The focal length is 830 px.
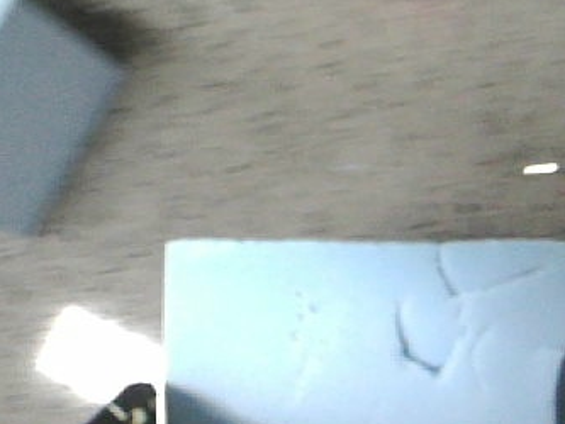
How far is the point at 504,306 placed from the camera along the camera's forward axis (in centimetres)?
11.4

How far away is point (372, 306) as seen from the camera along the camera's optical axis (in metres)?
0.116

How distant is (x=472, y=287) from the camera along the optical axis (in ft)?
0.378

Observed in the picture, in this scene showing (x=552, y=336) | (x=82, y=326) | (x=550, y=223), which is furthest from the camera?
(x=82, y=326)

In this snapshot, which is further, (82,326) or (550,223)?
(82,326)

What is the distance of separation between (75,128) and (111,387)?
7.5cm

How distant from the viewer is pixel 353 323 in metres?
0.116

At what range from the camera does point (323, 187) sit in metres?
0.237

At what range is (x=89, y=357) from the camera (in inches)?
9.56

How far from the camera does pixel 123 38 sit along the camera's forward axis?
0.256 m

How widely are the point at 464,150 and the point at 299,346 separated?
0.425 feet

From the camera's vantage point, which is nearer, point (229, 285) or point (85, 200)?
point (229, 285)

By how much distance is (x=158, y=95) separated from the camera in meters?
0.251

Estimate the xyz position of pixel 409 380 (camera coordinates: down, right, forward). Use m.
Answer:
(0.023, 0.018, 0.114)

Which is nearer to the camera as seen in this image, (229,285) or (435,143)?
(229,285)

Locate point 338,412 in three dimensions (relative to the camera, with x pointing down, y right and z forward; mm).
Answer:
(28, 8, 114)

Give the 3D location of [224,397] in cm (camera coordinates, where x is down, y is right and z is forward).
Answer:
(2.5, -0.8, 11.5)

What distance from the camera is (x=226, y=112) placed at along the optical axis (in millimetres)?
246

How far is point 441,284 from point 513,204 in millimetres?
118

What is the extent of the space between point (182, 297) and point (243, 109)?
134mm

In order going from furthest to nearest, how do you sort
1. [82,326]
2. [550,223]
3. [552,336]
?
[82,326] → [550,223] → [552,336]

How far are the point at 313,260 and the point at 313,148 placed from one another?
12.4 cm

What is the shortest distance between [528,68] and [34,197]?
144mm
